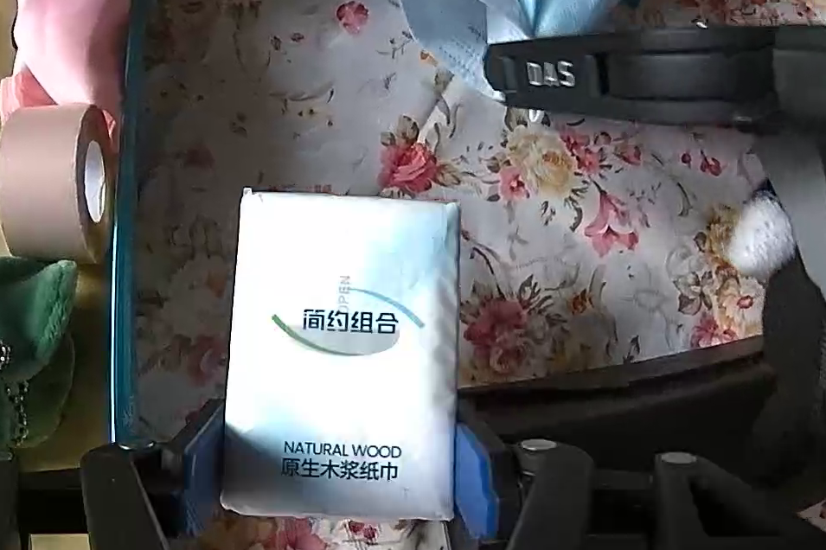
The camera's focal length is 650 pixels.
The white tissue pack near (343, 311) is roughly 4.7 centimeters across.
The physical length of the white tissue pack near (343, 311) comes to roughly 6.8 centimeters.
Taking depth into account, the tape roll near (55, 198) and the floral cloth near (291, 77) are 11.1 centimeters apart.
